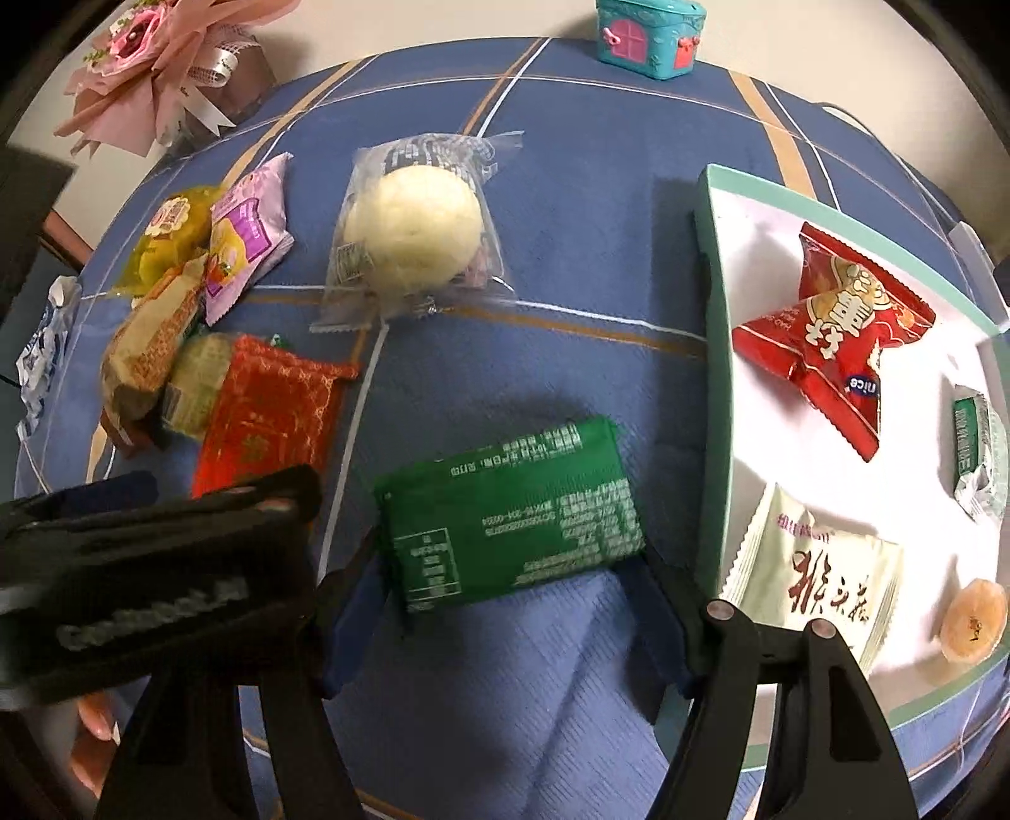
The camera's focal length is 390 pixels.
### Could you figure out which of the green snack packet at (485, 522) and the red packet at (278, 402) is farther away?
red packet

